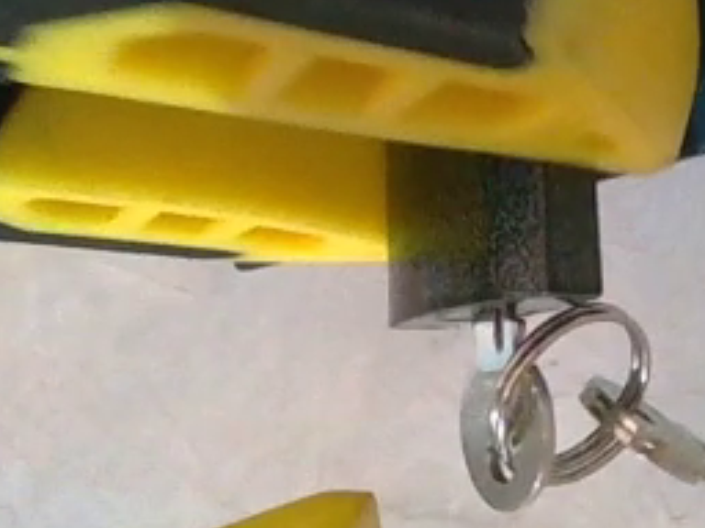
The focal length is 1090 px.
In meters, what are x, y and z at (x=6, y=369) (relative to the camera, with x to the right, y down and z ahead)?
(-0.124, 0.037, 0.432)

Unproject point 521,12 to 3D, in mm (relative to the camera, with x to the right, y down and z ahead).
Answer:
(14, -20, 85)

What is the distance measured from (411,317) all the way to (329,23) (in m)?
0.047

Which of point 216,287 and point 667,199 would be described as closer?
point 667,199

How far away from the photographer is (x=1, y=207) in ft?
0.376

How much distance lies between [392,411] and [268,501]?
4.6 cm

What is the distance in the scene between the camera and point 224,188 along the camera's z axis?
114mm

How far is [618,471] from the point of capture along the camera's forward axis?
237 mm

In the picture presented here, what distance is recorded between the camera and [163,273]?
0.385 metres

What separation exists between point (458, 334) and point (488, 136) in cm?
19.5

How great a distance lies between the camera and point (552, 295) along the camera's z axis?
0.106 meters

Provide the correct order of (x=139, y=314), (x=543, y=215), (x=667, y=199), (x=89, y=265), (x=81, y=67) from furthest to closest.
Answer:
(x=89, y=265) → (x=139, y=314) → (x=667, y=199) → (x=543, y=215) → (x=81, y=67)

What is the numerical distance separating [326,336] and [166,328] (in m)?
0.075

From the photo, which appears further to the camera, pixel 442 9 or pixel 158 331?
pixel 158 331

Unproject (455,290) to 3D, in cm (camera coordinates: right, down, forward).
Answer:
(1.1, 0.3, 11.1)

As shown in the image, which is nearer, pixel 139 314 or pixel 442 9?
pixel 442 9

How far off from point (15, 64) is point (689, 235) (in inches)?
7.77

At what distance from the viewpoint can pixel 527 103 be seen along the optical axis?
0.090m

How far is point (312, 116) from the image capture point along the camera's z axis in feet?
0.274

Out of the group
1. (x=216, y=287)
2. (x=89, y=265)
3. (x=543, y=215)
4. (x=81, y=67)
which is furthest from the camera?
(x=89, y=265)

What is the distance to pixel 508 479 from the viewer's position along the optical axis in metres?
0.114

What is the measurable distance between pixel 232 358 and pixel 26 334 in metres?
0.121

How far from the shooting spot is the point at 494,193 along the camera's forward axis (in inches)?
4.28
